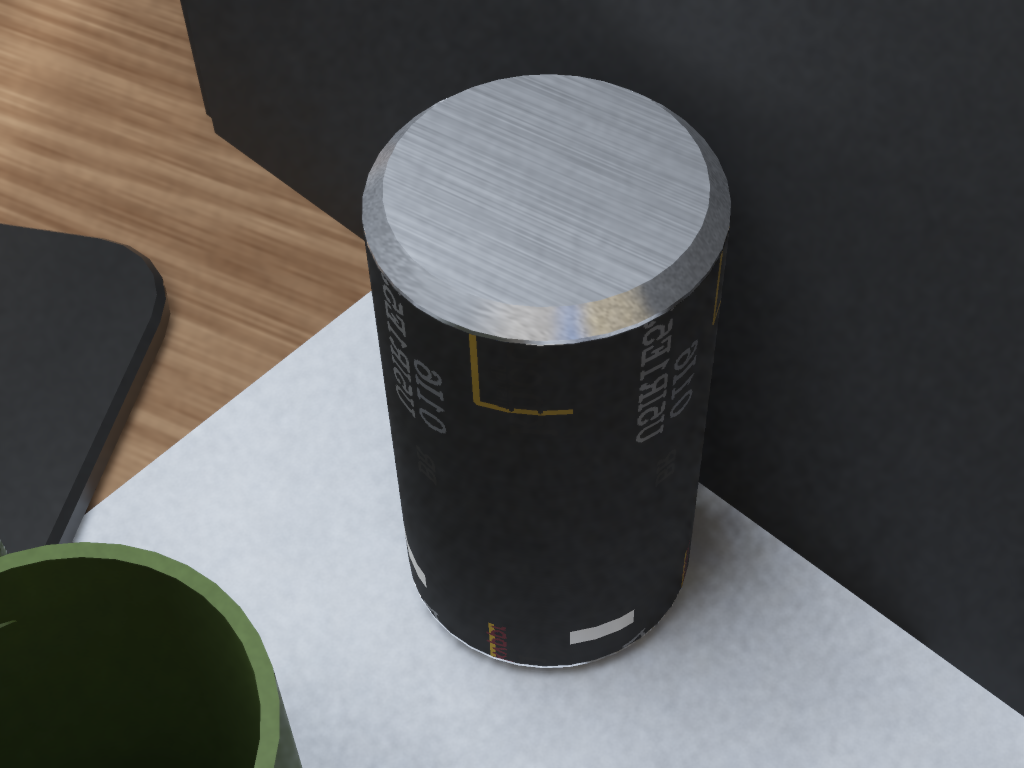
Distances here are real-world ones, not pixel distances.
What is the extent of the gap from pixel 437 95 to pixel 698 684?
147mm

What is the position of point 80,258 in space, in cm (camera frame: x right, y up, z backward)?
(-11.6, 3.4, -42.6)

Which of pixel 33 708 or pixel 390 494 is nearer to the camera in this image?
pixel 33 708

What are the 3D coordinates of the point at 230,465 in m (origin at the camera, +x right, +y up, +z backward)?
(-0.070, -0.020, -0.395)

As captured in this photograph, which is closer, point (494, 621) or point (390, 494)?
point (494, 621)

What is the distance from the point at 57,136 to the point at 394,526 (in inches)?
6.90

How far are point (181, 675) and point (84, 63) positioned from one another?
0.257 meters

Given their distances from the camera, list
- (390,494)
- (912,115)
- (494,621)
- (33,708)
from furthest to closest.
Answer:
(390,494), (494,621), (33,708), (912,115)

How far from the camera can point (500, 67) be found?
343 mm

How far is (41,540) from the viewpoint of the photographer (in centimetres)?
37.1

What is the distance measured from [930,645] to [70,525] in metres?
0.202

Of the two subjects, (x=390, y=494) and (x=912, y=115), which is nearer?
(x=912, y=115)

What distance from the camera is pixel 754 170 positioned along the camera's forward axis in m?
0.302

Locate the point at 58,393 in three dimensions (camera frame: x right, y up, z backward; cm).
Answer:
(-11.3, -0.2, -39.8)

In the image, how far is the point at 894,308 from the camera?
29.7cm

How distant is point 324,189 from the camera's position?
440 millimetres

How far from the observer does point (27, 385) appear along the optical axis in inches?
15.73

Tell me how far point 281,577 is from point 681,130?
15.2cm

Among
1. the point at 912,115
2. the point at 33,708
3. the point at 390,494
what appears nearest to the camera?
the point at 912,115

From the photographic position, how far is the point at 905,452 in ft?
1.056

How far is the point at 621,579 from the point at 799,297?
0.226ft

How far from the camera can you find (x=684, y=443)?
310 mm

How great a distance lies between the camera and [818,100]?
0.278 m
